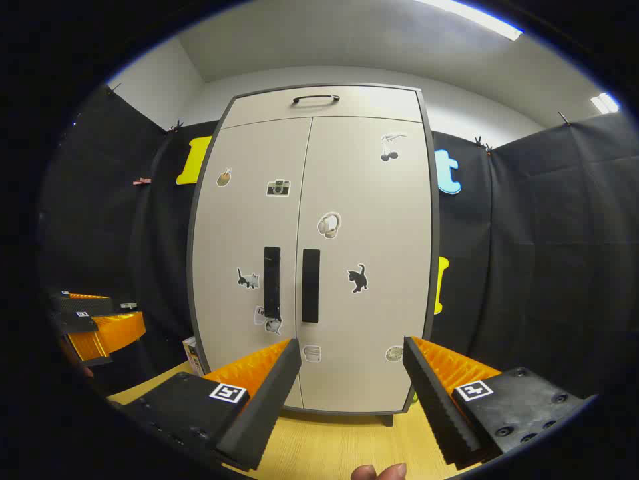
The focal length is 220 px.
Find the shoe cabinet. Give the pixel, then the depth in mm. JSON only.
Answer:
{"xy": [315, 253], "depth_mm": 346}

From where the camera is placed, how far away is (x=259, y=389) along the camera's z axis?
7.8cm

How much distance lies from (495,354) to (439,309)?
40.7 centimetres

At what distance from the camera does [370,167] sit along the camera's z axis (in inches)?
14.43

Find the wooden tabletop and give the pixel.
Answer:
(335,447)

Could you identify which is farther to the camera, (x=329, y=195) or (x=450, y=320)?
(x=450, y=320)

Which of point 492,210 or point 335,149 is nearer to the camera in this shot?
point 335,149

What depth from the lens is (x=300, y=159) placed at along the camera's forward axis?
39.4cm

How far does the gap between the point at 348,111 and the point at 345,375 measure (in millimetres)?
629

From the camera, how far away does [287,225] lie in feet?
1.27

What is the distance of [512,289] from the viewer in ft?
2.03

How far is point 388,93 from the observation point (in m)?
0.37

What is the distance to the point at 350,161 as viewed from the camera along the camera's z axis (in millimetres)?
375

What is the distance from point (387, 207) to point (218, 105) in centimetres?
168.1

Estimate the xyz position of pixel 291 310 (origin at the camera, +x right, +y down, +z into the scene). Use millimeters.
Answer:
(-54, 146, 375)

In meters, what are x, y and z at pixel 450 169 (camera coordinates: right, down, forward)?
(0.645, -0.418, 0.880)

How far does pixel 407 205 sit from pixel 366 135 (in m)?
0.18

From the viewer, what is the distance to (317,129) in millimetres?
394
